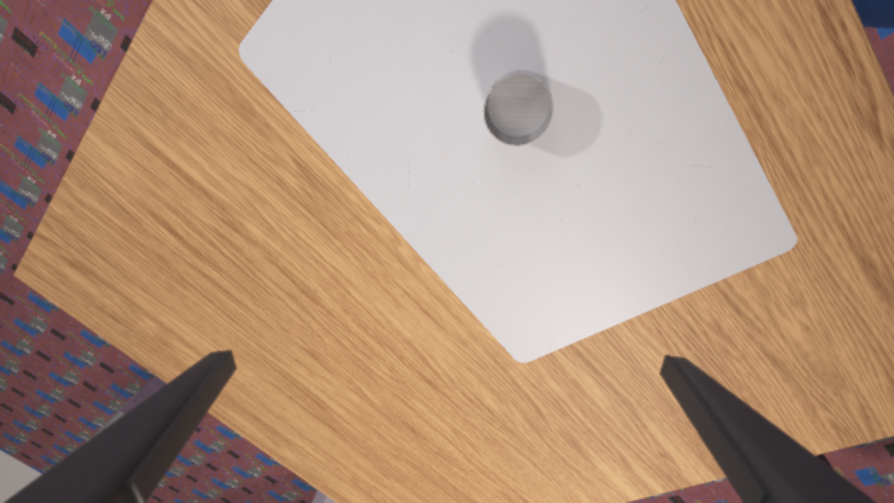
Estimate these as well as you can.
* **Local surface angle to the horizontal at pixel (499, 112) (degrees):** 0
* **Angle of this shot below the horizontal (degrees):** 58
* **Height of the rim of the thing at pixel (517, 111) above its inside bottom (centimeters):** 2.8
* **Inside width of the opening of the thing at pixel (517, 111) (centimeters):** 5.9
